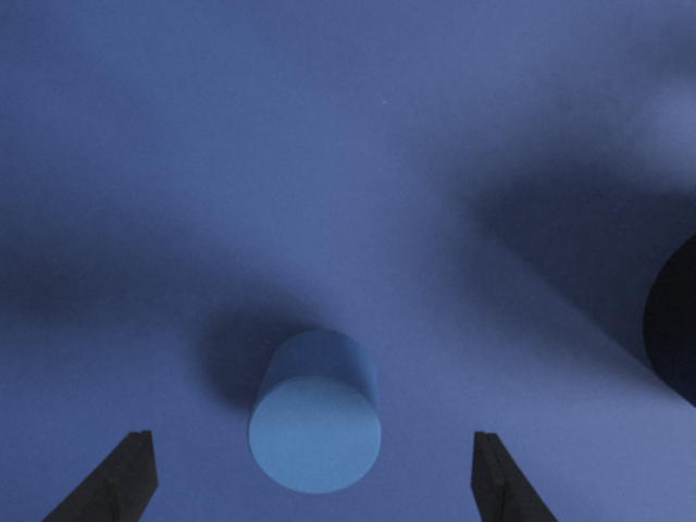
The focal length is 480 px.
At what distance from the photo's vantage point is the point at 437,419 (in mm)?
172

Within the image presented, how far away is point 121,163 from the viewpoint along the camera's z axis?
15.2 centimetres

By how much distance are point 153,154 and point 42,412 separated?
0.106m

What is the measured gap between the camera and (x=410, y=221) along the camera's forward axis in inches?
6.07

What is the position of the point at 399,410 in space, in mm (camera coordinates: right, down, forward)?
(19, 54, 172)

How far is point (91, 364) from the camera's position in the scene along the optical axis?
170 mm

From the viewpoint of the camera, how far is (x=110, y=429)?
0.176 metres

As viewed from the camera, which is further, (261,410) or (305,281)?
(305,281)

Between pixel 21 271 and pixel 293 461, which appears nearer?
pixel 293 461

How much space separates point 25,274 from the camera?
162mm

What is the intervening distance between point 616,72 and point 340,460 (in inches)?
5.51

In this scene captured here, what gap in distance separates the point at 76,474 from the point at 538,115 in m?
0.208

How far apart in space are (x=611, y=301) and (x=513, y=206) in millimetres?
48

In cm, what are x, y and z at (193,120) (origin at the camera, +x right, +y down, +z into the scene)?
(-4.8, -4.4, 14.8)

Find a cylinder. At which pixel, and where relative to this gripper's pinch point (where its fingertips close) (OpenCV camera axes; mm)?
[317,413], offset (-1, -3, 24)

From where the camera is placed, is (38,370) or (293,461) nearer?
(293,461)

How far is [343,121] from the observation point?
147 mm

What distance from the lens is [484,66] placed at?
142mm
